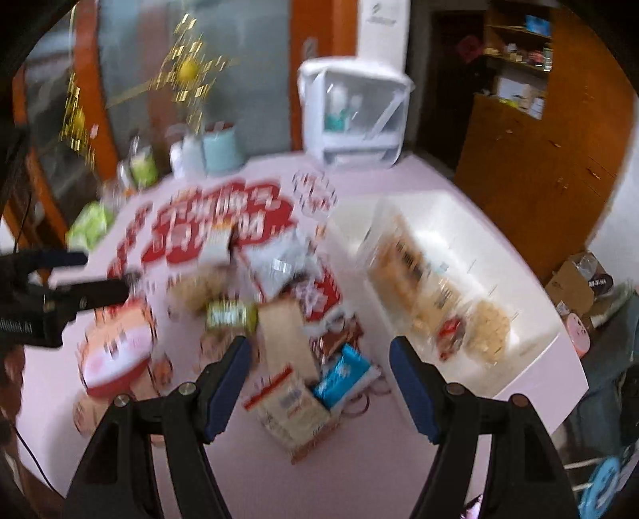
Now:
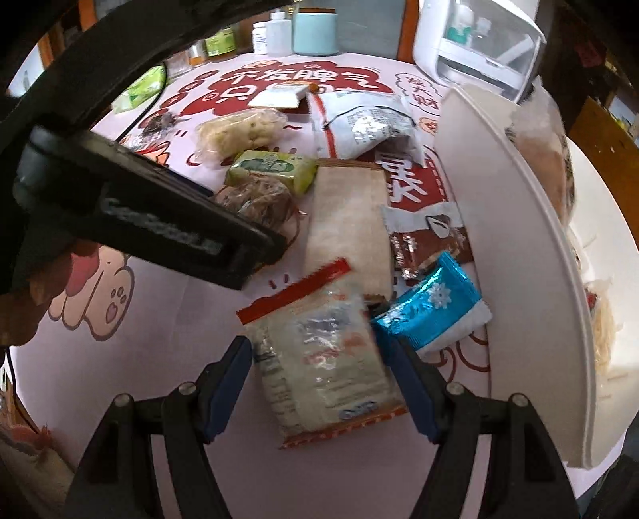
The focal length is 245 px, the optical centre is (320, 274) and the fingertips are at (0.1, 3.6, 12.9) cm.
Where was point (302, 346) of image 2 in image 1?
[284, 410]
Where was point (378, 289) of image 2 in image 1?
[310, 376]
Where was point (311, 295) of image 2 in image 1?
[279, 387]
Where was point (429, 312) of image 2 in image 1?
[341, 380]
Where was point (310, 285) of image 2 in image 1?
[276, 382]
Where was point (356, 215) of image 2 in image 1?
[287, 337]
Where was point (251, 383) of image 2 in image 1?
[266, 436]
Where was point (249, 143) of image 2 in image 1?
[209, 297]
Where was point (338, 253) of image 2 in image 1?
[284, 362]
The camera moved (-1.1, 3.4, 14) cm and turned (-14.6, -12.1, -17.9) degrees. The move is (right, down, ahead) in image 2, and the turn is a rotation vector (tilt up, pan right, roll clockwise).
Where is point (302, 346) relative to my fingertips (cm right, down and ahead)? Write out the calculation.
Match in image 1: (284, 410)
Lens distortion: too large to triangulate
Depth ≈ 11.5 cm
Right of the camera = (x - centre x) * depth / focal length = (302 - 320) * 11.5 / 245 = -0.8 cm
Down from the camera = (y - centre y) * depth / focal length = (346 - 274) * 11.5 / 245 = 3.4 cm
From the fingertips = (right, down, depth) - fingertips = (-0.8, 3.4, 11.5) - (0.1, 3.6, 12.9) = (-0.9, -0.2, -1.4) cm
Would the fingertips close on that exact spot? yes
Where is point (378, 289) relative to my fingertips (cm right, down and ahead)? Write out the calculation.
Match in image 1: (310, 376)
Lens distortion: too large to triangulate
Depth ≈ 13.5 cm
Right of the camera = (x - centre x) * depth / focal length = (378 - 320) * 13.5 / 245 = 3.2 cm
Down from the camera = (y - centre y) * depth / focal length = (289 - 274) * 13.5 / 245 = 0.8 cm
From the fingertips = (right, down, depth) - fingertips = (3.2, 0.8, 13.5) - (0.1, 3.6, 12.9) = (3.1, -2.8, 0.6) cm
Would the fingertips close on that exact spot? no
